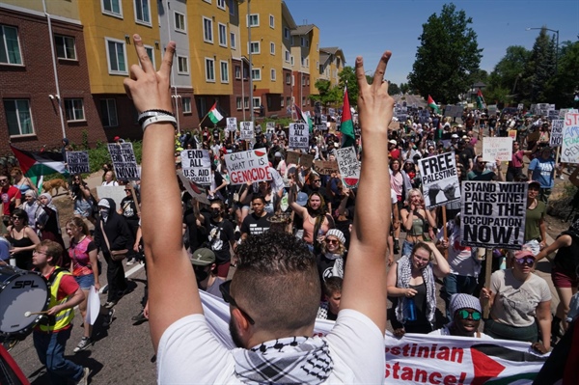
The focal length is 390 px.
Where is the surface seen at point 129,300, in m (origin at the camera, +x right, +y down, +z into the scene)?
(-2.80, 1.89, 6.91)

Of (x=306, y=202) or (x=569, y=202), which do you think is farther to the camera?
(x=569, y=202)

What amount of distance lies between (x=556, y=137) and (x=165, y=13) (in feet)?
86.7

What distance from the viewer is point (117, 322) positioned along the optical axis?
20.3ft

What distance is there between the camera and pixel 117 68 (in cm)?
2320

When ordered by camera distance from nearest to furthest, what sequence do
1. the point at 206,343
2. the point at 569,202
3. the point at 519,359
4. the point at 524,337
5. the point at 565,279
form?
the point at 206,343, the point at 519,359, the point at 524,337, the point at 565,279, the point at 569,202

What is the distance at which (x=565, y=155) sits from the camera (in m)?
9.87

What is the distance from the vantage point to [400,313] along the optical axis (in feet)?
15.5

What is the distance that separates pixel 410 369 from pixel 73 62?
23.3 meters

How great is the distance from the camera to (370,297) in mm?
1231

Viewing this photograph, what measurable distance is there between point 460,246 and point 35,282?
5.26m

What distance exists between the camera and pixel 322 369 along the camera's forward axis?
3.30 ft

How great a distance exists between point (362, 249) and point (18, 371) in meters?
2.03

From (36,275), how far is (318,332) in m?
2.98

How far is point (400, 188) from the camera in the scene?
955cm

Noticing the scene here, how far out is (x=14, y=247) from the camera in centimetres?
668

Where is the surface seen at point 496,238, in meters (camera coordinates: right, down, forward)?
(2.55, 0.57, 4.86)

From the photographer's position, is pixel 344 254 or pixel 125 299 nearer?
pixel 344 254

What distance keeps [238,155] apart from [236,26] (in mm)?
34903

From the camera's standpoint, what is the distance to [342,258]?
5.39m

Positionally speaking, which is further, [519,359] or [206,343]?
[519,359]

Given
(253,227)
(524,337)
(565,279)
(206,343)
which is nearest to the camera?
(206,343)

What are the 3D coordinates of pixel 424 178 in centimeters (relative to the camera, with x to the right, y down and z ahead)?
(238, -26, 698)
